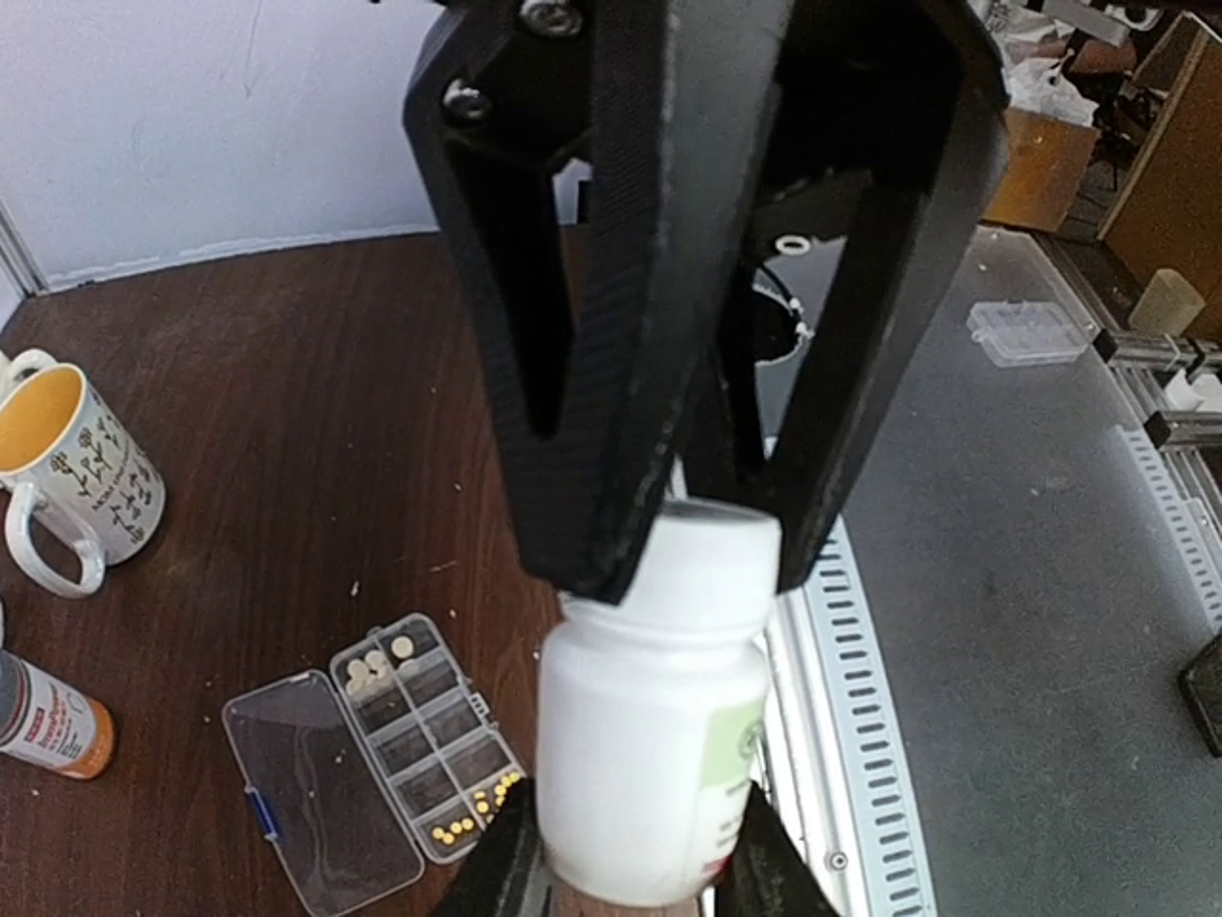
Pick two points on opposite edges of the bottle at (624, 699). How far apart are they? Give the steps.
Real span ≈ 2.6 cm
Endpoints: (542, 693), (761, 711)
Span in the image = √((761 - 542)² + (711 - 693)²) = 220 px
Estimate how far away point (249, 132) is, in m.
0.496
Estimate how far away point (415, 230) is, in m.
0.602
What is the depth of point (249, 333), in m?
0.480
